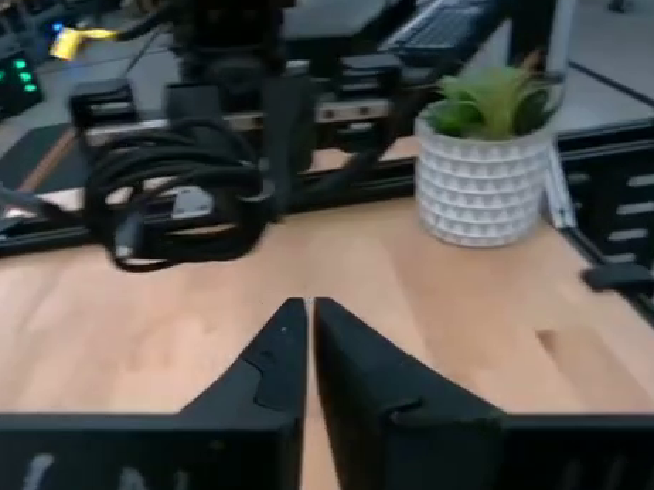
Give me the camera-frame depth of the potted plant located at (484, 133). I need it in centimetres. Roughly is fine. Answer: 46 cm
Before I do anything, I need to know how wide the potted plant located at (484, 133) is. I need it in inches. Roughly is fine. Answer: 5 in
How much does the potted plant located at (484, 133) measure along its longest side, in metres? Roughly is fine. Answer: 0.18 m
